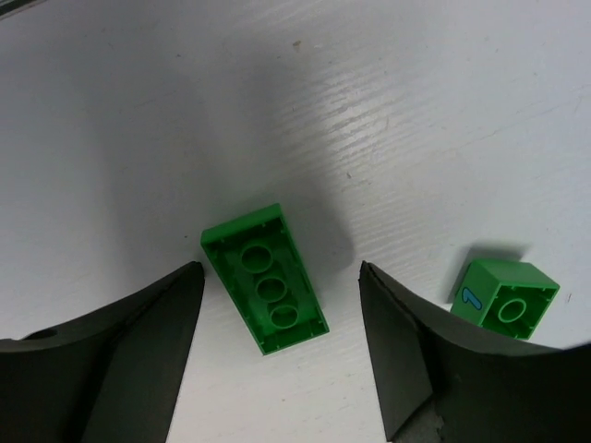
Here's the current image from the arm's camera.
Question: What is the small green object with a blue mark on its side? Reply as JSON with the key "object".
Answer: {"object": "toy building brick"}

Question: Tell me how far it is between the table seen at 416,111 and the smaller green brick seen at 507,299. (in centimeters)
Answer: 9.2 centimeters

Question: Give me the range from the camera to the table seen at 416,111. (in centimeters)
Answer: 13.2 centimeters

Question: Distance of the upturned long green brick seen at 266,281 from the lens (centimeters)?
Answer: 15.1 centimeters

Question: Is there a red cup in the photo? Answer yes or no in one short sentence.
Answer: No, there is no red cup in the photo.

Question: What's the z-distance of the smaller green brick seen at 507,299 from the camera (centimeters)?
Answer: 15.7 centimeters

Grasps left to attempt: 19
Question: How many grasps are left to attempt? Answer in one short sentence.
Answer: There are 19 grasps left to attempt.

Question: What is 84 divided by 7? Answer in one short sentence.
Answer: 84 divided by 7 is 12.

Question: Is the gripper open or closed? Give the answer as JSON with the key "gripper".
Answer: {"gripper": "open"}

